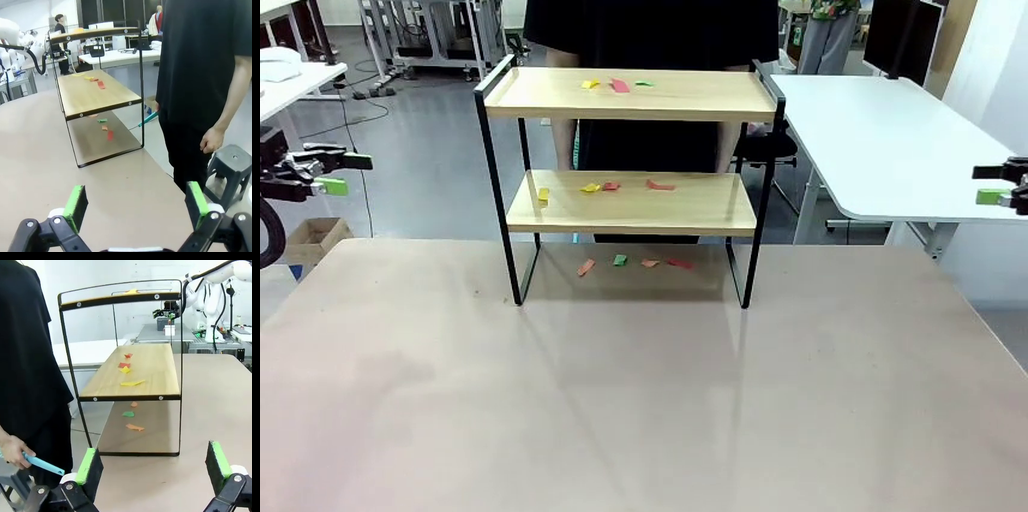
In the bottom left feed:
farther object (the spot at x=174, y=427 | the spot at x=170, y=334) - the spot at x=170, y=334
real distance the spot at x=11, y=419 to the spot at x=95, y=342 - 1.16 meters
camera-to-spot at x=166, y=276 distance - 3.07 meters
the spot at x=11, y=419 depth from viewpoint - 0.55 meters
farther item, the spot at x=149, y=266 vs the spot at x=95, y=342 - the spot at x=149, y=266
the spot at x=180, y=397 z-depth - 0.35 meters
